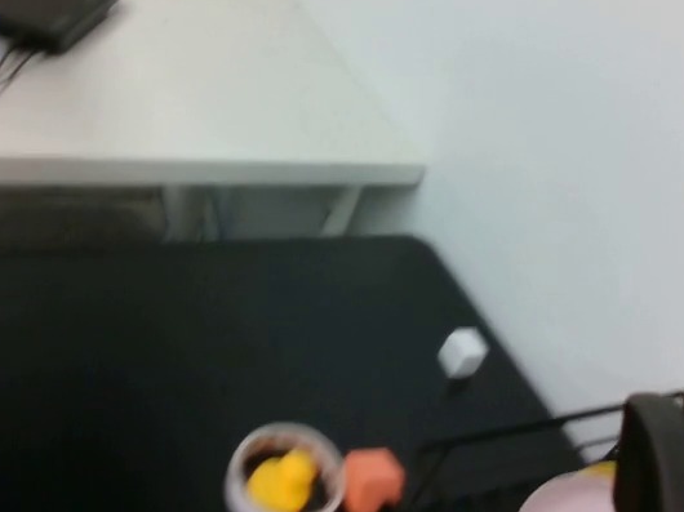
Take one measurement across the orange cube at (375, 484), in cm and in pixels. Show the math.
Physical size ≈ 4.6 cm
Edge pixels: (346, 484), (403, 484)
Size in pixels = 403 - 346 = 57 px
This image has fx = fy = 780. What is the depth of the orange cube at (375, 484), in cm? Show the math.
Depth = focal length × physical size / size in pixels = 780 × 4.6 / 57 = 62.9 cm
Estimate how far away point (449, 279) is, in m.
0.92
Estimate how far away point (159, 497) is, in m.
0.58
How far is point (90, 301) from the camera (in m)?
0.71
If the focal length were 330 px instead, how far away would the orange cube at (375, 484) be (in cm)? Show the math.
Depth = focal length × physical size / size in pixels = 330 × 4.6 / 57 = 26.6 cm
